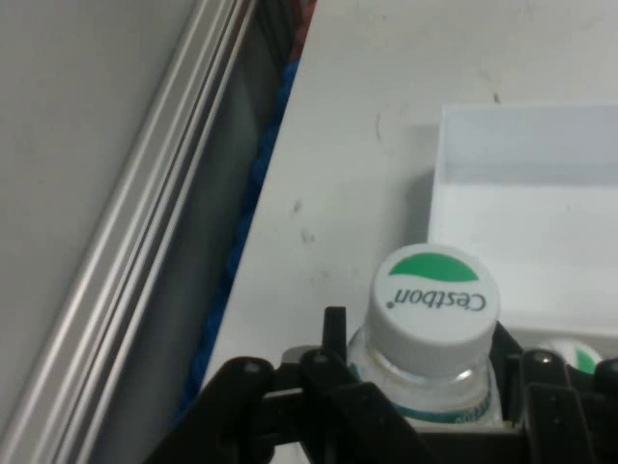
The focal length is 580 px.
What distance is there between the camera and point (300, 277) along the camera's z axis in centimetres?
50.9

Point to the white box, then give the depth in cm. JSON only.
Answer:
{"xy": [527, 203], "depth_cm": 49.7}

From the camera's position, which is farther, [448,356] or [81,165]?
[81,165]

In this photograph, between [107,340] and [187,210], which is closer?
[107,340]

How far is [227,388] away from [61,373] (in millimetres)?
498

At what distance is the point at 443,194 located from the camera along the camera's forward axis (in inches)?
20.35

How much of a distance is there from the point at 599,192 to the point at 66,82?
507 millimetres

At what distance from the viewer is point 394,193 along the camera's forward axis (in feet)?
1.76

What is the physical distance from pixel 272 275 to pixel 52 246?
23.3 centimetres

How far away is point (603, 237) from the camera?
466 mm

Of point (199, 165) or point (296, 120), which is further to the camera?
point (199, 165)

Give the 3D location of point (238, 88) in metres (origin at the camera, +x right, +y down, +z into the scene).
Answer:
(-0.119, -0.241, 0.987)

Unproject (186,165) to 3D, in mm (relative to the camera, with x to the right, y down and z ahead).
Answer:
(-151, -81, 721)

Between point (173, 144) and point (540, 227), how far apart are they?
430mm

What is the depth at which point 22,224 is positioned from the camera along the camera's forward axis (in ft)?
1.79

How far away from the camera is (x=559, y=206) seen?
19.25 inches

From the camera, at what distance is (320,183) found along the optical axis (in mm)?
562

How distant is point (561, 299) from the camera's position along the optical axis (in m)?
0.45
